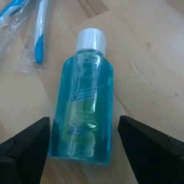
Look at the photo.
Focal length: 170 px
From where the picture was taken, point (35, 32) is about 13.9 centimetres away.
Between point (0, 122) and point (123, 63), the one closer to the camera is point (0, 122).
The blue mouthwash bottle at (81, 110) sits 9.7 centimetres from the camera.
Seen from the camera, point (67, 64) lies at a depth of 11.5 centimetres.
